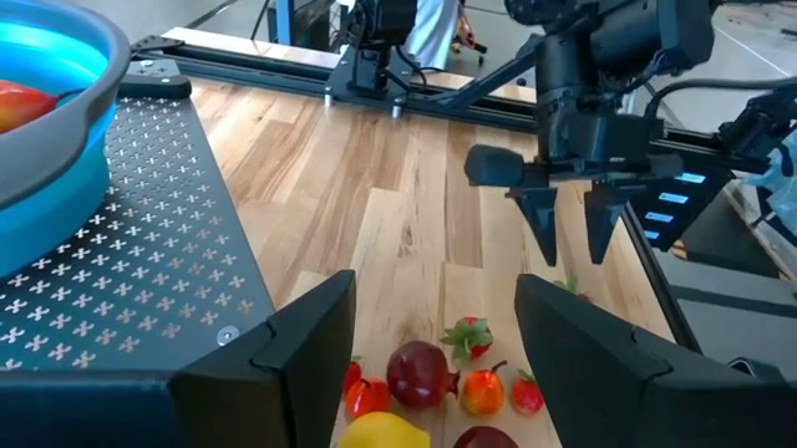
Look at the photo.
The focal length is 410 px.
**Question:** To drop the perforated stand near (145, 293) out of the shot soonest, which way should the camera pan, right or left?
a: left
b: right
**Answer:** b

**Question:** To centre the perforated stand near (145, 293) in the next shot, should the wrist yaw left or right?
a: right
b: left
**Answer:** b

